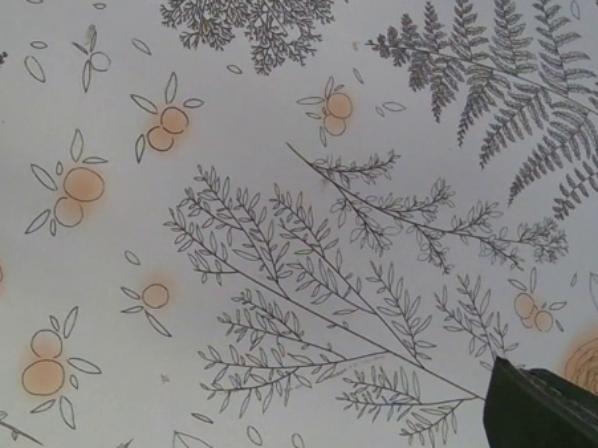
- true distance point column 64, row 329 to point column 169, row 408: 42 mm
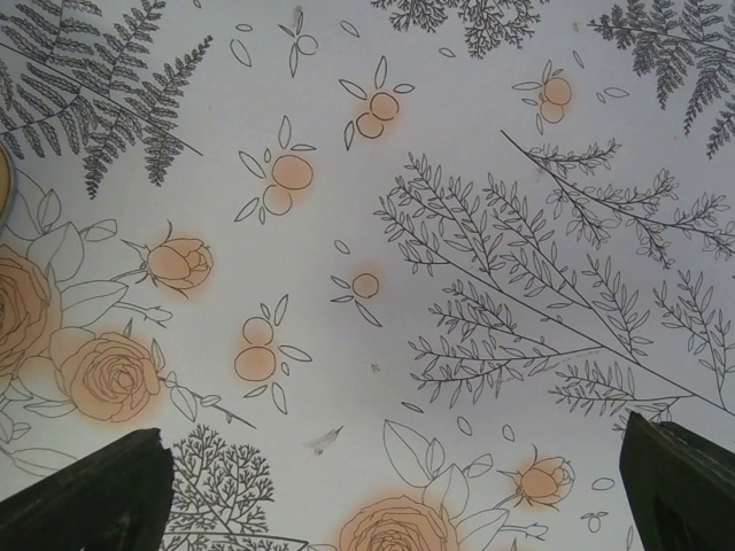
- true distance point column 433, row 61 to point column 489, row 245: 64 mm
